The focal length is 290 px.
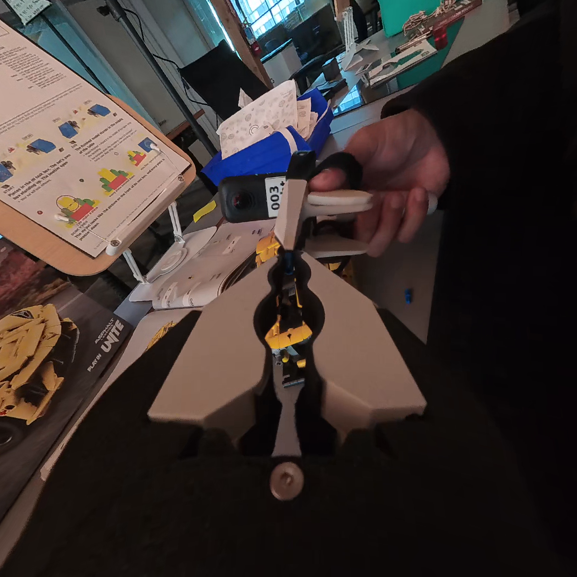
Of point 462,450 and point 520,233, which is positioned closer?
point 462,450

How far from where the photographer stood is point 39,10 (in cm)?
183.1

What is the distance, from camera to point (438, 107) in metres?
0.236

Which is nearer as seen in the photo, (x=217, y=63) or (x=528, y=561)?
(x=528, y=561)

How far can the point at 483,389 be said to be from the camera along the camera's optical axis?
0.592 ft

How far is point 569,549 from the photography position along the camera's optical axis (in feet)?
0.411

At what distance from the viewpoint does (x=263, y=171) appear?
66.2cm

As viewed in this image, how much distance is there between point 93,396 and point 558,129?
662mm

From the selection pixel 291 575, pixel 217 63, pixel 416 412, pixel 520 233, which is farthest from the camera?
pixel 217 63

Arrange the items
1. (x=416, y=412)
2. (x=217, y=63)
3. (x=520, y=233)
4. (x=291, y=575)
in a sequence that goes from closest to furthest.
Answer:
(x=291, y=575), (x=416, y=412), (x=520, y=233), (x=217, y=63)

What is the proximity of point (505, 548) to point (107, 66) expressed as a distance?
5.225m

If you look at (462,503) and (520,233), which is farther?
(520,233)

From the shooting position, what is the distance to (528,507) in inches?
1.99

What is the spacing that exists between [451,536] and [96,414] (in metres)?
0.072

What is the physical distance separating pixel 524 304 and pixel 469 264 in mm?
57

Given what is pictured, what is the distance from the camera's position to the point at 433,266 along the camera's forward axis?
0.286m

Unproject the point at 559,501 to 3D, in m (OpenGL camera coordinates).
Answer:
(0.129, -0.101, -0.135)

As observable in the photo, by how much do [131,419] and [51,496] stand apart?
1.6 cm

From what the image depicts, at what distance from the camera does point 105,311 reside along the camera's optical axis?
512 millimetres

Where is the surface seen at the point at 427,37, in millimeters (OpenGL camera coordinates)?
(430, 779, -855)

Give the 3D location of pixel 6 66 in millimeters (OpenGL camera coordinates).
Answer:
(-485, 384, -493)

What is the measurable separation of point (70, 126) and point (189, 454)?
66.8 centimetres

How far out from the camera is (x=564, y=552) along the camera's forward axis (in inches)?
4.94
